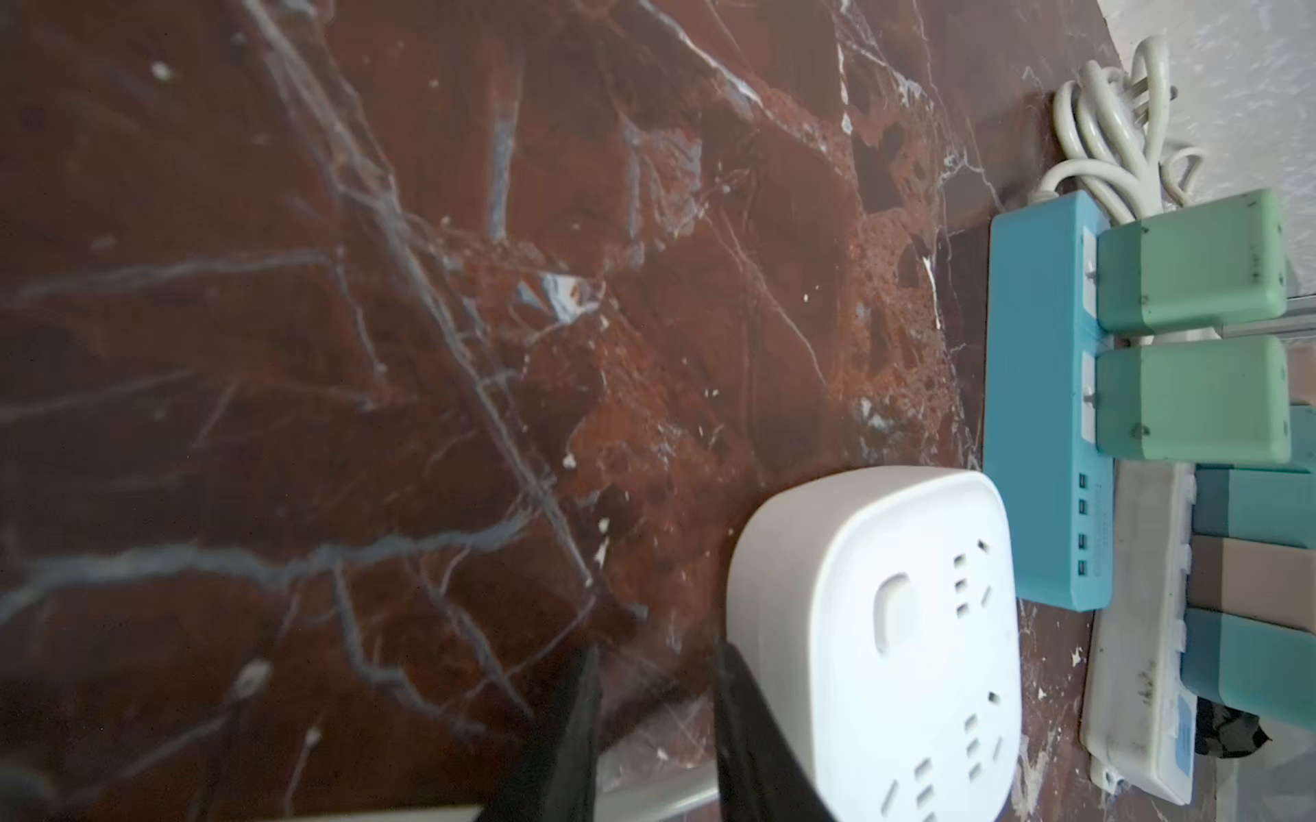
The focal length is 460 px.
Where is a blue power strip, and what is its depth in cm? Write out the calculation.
Position in the image: (1044, 464)
Edge pixels: (1049, 201), (1049, 604)
Span in pixels = 604 - 201 = 403 px
Physical span ≈ 15.5 cm
Depth = focal length × physical span / span in pixels = 460 × 15.5 / 403 = 17.7 cm
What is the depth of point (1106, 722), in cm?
24.5
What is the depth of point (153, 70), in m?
0.067
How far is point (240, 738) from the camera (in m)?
0.069
